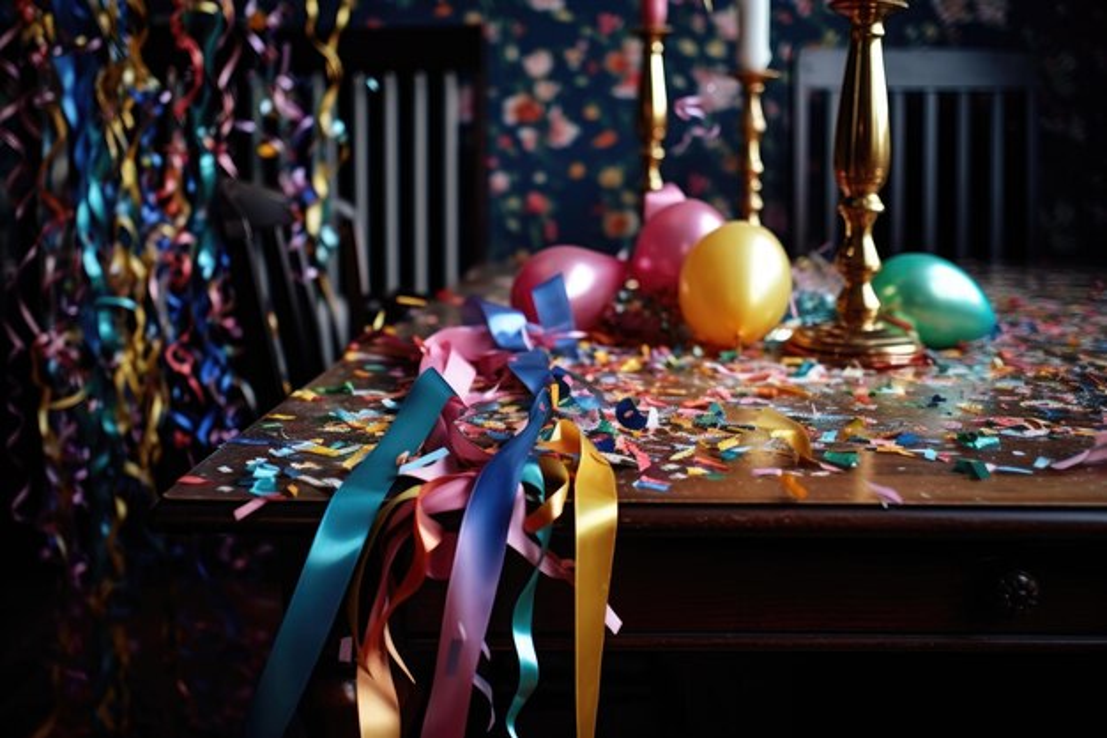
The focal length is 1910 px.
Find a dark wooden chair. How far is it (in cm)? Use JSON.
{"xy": [929, 153], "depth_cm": 334.5}
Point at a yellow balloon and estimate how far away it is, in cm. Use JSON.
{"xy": [734, 285], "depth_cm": 203.0}
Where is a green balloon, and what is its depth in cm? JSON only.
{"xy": [934, 299], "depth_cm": 208.8}
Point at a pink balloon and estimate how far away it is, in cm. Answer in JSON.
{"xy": [577, 276], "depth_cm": 217.8}
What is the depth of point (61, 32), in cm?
287.3
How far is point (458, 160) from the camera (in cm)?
405.5
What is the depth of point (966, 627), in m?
1.569
